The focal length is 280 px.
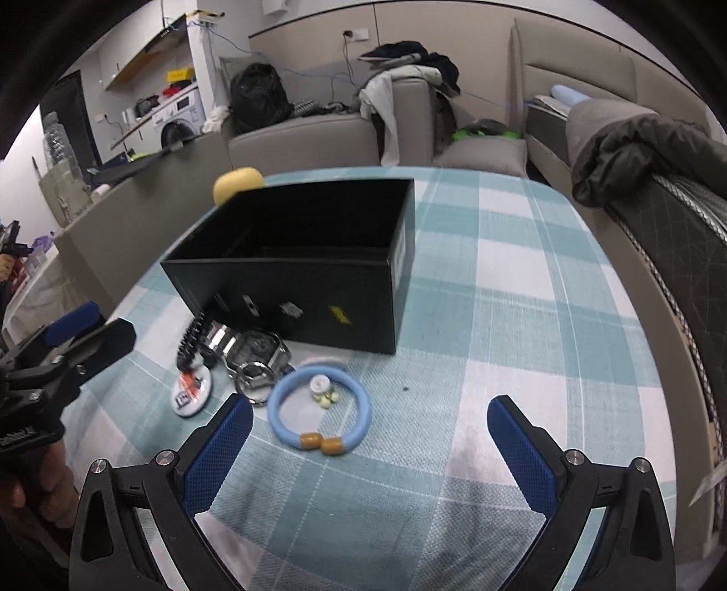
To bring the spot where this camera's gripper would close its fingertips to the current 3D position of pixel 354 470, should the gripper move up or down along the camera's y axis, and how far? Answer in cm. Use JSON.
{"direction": "down", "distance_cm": 4.5}

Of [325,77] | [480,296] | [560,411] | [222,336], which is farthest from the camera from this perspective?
[325,77]

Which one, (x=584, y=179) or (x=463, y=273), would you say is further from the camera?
(x=584, y=179)

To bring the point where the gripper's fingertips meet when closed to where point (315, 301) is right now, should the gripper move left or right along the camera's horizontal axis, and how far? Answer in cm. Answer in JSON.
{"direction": "left", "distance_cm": 3.3}

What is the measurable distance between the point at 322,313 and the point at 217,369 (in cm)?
9.7

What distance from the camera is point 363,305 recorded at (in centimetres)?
15.1

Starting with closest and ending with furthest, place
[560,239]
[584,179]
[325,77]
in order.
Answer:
1. [560,239]
2. [584,179]
3. [325,77]

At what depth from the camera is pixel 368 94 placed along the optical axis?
3.018 ft

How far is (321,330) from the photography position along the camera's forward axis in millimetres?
177

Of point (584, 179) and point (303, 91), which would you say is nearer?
point (584, 179)

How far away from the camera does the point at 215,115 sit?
1141mm

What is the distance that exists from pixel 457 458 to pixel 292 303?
0.422ft

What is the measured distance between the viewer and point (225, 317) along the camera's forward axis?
0.194 m

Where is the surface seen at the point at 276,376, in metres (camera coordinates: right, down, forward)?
(-0.060, 0.039, 0.167)

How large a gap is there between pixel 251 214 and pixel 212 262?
0.414 ft

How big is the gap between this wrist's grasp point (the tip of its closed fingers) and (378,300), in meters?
0.047

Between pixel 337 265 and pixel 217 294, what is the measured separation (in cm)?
10.0

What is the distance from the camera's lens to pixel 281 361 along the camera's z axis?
176 millimetres

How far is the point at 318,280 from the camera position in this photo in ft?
0.473

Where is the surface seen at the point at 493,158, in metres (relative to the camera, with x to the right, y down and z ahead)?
(0.579, -0.743, 1.092)

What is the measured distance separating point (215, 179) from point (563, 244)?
0.585 meters

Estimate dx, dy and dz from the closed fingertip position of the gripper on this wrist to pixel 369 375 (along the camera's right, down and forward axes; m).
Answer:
(-0.003, 0.001, 0.043)

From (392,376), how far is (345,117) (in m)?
1.339

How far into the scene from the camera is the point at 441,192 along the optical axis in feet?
1.141

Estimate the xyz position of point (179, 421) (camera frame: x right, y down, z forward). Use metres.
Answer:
(-0.137, 0.076, 0.154)

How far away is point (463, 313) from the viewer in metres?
0.199

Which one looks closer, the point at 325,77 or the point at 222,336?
the point at 222,336
